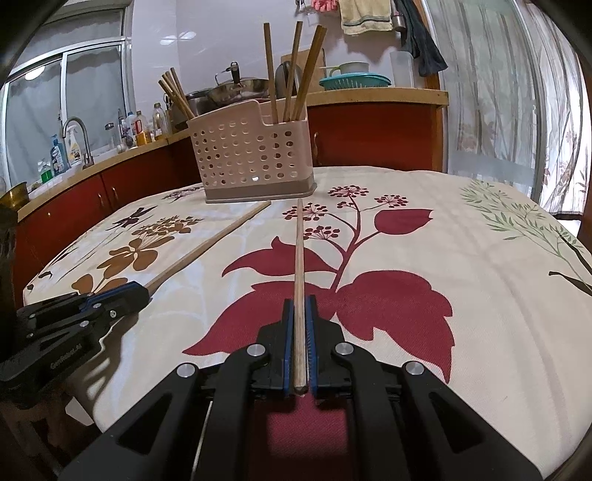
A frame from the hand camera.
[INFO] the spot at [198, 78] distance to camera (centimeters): 121
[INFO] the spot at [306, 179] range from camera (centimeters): 30
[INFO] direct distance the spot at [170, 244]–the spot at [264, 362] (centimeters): 22
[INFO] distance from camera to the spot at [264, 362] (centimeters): 8
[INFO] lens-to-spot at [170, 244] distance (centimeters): 24
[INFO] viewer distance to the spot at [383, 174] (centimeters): 37
